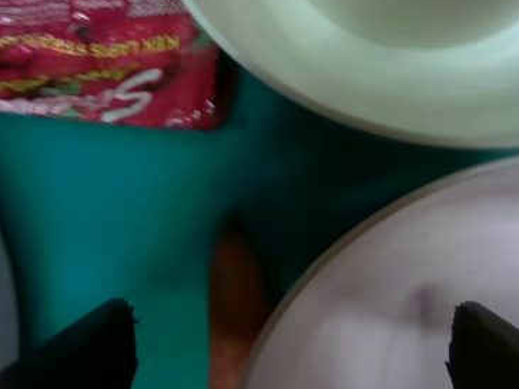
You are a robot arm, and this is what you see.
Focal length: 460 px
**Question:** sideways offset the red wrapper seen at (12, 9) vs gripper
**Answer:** 0.073m to the left

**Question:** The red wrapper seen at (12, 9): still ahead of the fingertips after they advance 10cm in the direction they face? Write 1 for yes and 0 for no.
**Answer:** 0

